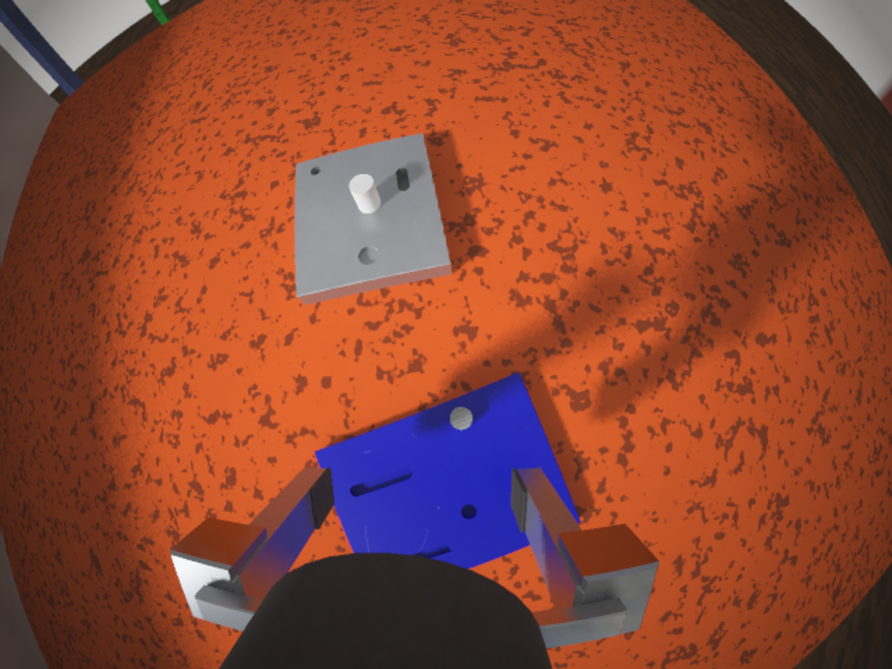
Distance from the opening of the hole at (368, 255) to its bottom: 0.3 centimeters
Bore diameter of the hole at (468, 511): 0.8 centimeters
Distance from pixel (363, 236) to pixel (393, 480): 13.1 centimeters
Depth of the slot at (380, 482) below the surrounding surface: 0.5 centimeters
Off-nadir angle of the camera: 15 deg
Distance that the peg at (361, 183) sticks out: 2.0 centimeters
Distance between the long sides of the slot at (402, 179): 0.7 centimeters
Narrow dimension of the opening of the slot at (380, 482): 0.6 centimeters
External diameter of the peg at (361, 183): 1.3 centimeters
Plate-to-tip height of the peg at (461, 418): 0.7 centimeters
